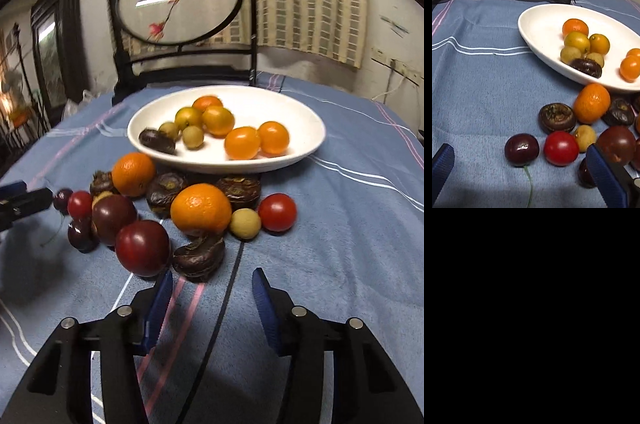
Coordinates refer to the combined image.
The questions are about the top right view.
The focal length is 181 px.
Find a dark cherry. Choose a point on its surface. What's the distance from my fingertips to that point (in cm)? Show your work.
Where the fingertips would meet: at (519, 144), depth ~ 13.1 cm
Dark cherry: at (521, 149), depth ~ 14.2 cm
Forward = object depth - fingertip depth = 14.2 - 13.1 = 1.1 cm
Right of the fingertips ~ 0.2 cm
Down from the fingertips ~ 0.7 cm
Distance = sqrt(forward**2 + right**2 + down**2) = sqrt(1.1**2 + 0.2**2 + 0.7**2) = 1.3 cm
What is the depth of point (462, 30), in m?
0.28
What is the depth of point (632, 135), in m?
0.14
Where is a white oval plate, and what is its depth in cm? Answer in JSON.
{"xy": [542, 27], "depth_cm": 30.5}
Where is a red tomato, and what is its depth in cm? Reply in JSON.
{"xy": [560, 148], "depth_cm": 14.4}
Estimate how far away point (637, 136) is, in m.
0.18
